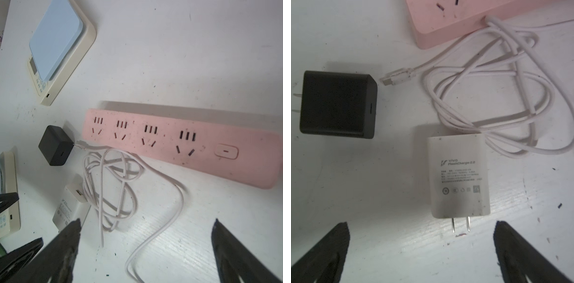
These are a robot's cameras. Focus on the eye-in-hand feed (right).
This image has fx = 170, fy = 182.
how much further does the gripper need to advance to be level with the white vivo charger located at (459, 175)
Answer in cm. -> 4.0
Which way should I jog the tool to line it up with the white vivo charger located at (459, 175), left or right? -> right
